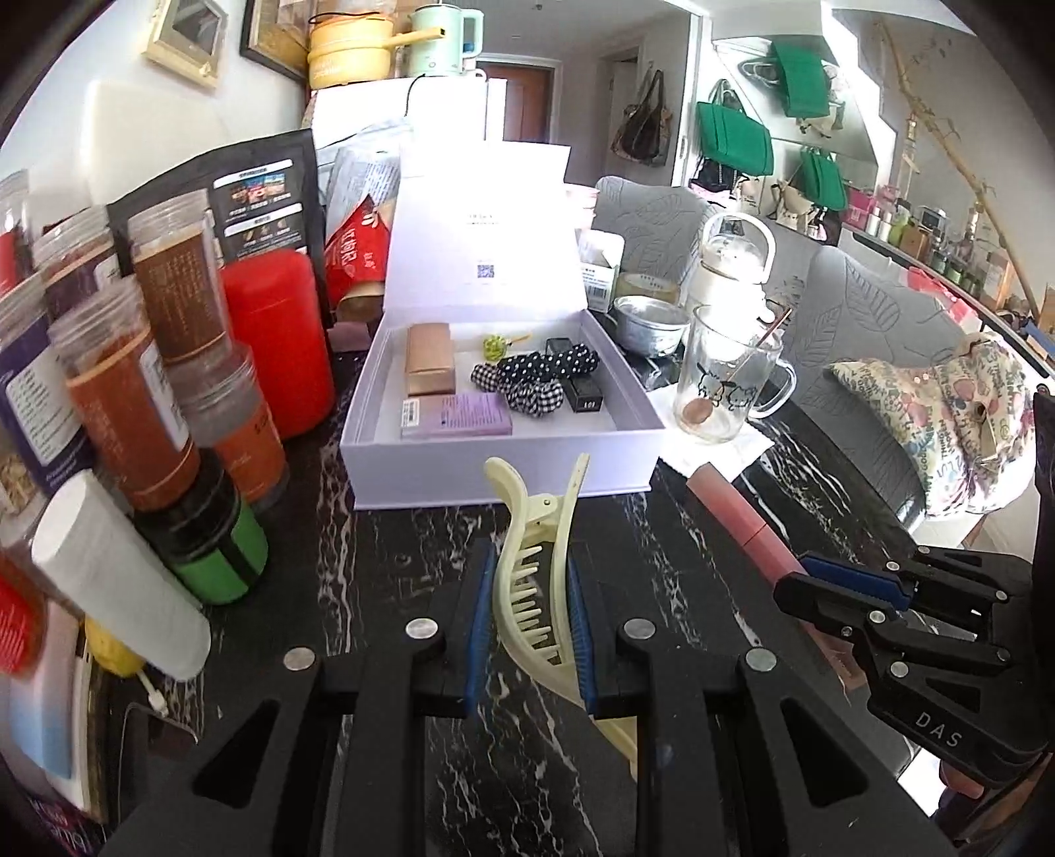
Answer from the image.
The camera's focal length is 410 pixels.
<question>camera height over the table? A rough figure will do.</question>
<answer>22 cm</answer>
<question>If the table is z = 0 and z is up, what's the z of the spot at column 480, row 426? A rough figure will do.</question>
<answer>2 cm</answer>
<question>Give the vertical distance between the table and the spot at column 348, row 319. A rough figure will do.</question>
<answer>4 cm</answer>
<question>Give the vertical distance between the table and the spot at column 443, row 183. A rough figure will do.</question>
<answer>18 cm</answer>
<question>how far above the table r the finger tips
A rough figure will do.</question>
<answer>11 cm</answer>
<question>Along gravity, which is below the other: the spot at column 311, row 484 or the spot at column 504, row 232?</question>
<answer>The spot at column 311, row 484</answer>
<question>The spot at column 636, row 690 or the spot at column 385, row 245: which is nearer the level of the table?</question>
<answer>The spot at column 385, row 245</answer>
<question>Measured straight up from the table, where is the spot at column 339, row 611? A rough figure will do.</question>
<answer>0 cm</answer>
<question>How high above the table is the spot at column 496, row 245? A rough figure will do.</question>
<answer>11 cm</answer>
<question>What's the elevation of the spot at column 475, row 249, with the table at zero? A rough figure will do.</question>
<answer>11 cm</answer>
